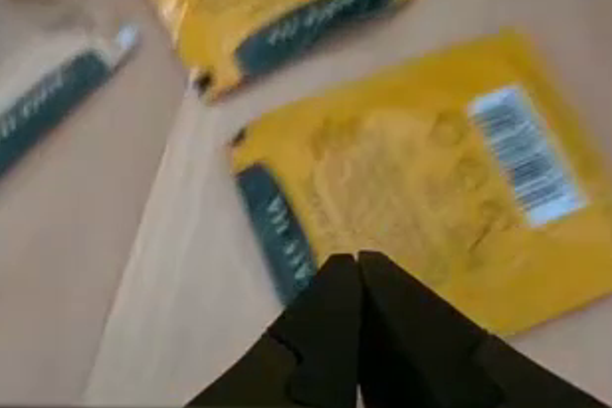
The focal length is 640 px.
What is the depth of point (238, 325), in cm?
13.2
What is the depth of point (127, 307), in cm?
13.6
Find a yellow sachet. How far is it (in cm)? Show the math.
Location: (432, 167)
Edge pixels: (272, 266), (594, 148)
Apparent size = √((594 − 272)² + (266 − 148)²) = 343 px
True size ≈ 7.4 cm
Distance from the camera = focal length × true size ÷ apparent size = 640 × 7.4 ÷ 343 = 13.8 cm
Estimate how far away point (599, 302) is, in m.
0.127
